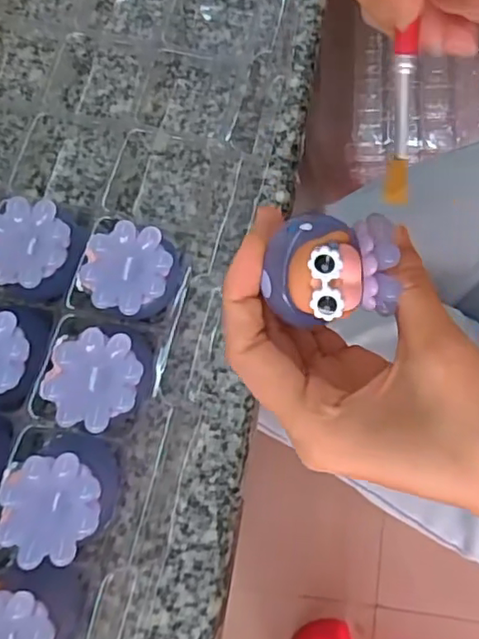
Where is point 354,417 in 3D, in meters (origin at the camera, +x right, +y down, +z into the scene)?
(0.040, 0.031, 0.203)

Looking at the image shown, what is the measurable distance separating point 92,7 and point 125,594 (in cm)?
30.3

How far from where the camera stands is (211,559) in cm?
28.7

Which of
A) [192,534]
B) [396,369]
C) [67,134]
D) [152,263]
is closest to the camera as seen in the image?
[396,369]

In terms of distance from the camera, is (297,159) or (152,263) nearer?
(152,263)

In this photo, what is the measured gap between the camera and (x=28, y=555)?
249 millimetres

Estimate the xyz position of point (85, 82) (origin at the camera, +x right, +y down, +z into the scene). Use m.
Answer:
(-0.087, -0.136, 0.325)

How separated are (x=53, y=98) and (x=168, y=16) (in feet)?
0.26

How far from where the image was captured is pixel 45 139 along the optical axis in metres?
0.32

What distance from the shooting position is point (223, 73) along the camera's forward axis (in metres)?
0.32

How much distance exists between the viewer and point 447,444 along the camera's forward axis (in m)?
0.20

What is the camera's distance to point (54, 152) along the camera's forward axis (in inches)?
12.65

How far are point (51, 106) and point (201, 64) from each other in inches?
3.38

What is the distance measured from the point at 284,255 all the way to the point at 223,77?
15.7cm

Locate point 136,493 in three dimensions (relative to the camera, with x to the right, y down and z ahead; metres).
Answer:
(-0.043, 0.073, 0.294)

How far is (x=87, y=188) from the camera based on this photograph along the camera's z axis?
31.7cm

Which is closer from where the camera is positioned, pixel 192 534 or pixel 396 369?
pixel 396 369

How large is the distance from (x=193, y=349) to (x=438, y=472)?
0.14m

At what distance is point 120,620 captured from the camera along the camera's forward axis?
0.29 m

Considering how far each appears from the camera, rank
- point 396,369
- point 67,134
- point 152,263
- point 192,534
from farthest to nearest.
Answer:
point 67,134 → point 192,534 → point 152,263 → point 396,369

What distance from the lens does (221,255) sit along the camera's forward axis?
0.995 feet

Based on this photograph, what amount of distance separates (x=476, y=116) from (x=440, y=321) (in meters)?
0.61
